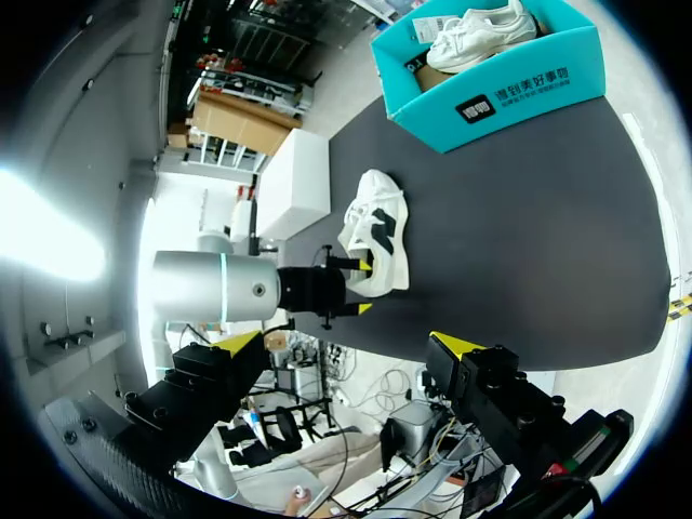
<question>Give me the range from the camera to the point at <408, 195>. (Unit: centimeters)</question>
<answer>Roughly 48 centimeters.</answer>
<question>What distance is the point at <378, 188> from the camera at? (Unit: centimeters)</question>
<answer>Its depth is about 47 centimeters.</answer>
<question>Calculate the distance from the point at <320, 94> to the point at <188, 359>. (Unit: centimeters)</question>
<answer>Around 356 centimeters.</answer>
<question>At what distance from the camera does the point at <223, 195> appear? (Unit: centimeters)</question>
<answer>About 442 centimeters.</answer>
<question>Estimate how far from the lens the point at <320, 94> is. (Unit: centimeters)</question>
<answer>The depth is 271 centimeters.</answer>
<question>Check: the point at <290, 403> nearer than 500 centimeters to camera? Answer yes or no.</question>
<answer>Yes</answer>
